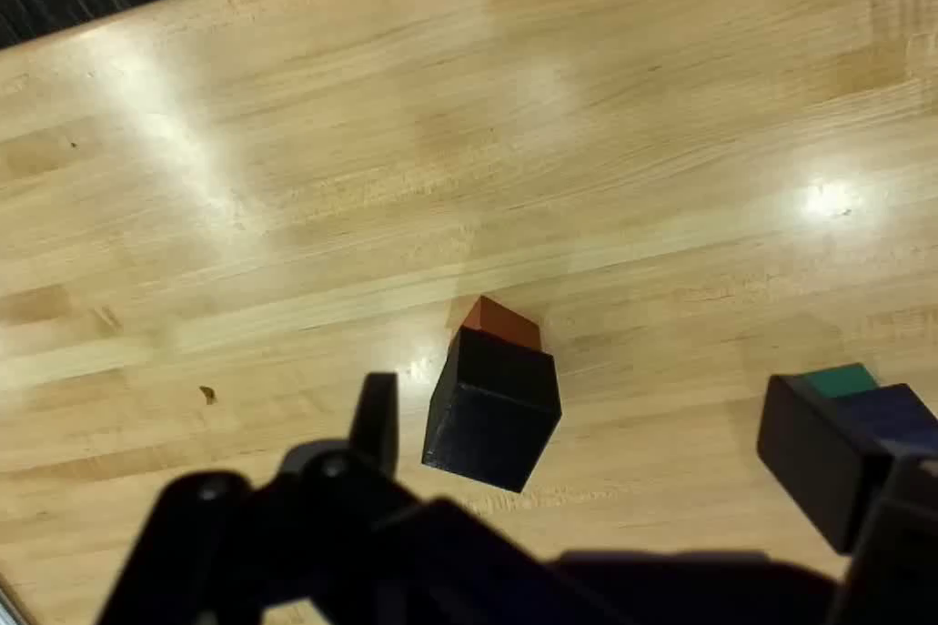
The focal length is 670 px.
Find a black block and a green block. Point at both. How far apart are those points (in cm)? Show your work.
Black block: at (492, 418), depth ≈ 39.4 cm
Green block: at (841, 380), depth ≈ 47.9 cm
Offset across the image ≈ 25.5 cm
Depth offset = 47.9 − 39.4 = 8.5 cm
Total distance = √(offset across the image² + depth offset²) = √(25.5² + 8.5²) = 26.9 cm
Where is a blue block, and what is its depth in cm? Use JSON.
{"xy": [889, 409], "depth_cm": 43.1}
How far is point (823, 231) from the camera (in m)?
0.45
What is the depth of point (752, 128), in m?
0.42
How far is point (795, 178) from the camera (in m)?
0.43
